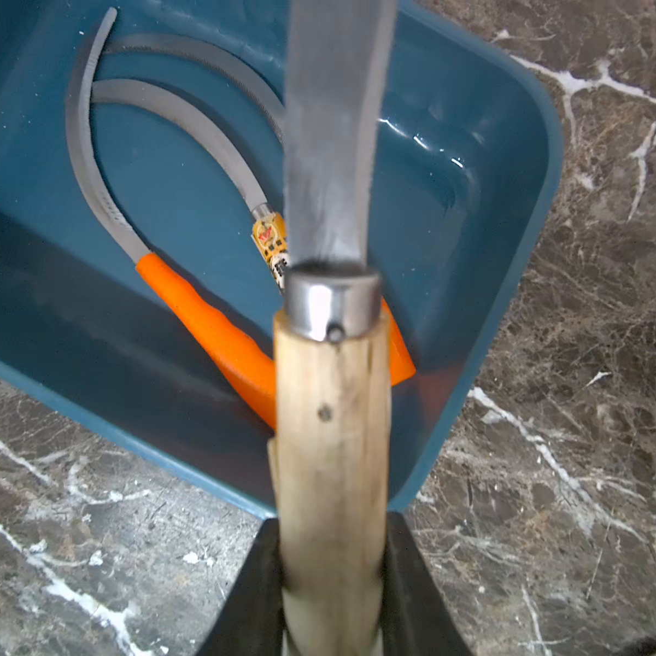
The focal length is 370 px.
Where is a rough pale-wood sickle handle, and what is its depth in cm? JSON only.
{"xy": [329, 449], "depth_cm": 6.1}
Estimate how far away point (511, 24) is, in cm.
26.3
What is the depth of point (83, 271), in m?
0.25
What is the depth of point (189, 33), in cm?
25.3
